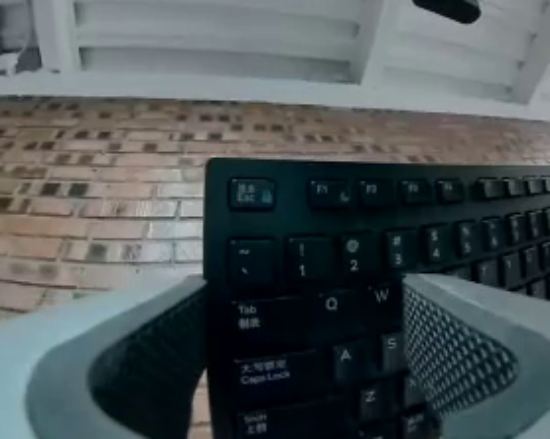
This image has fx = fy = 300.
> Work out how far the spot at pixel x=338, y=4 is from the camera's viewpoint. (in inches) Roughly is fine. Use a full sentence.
Looking through the camera, the spot at pixel x=338, y=4 is about 48 inches away.
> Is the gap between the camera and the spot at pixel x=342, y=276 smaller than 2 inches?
no
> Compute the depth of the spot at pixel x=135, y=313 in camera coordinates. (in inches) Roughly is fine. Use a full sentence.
From the viewpoint of this photo, the spot at pixel x=135, y=313 is 3 inches away.
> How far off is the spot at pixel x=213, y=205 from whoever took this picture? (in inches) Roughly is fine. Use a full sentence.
The spot at pixel x=213, y=205 is at a depth of 4 inches.
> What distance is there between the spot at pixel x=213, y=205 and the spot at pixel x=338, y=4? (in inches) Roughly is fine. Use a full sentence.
A straight line from the spot at pixel x=213, y=205 to the spot at pixel x=338, y=4 would be 62 inches long.
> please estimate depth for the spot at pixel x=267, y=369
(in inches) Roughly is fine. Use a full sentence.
The spot at pixel x=267, y=369 lies at roughly 4 inches from the camera.
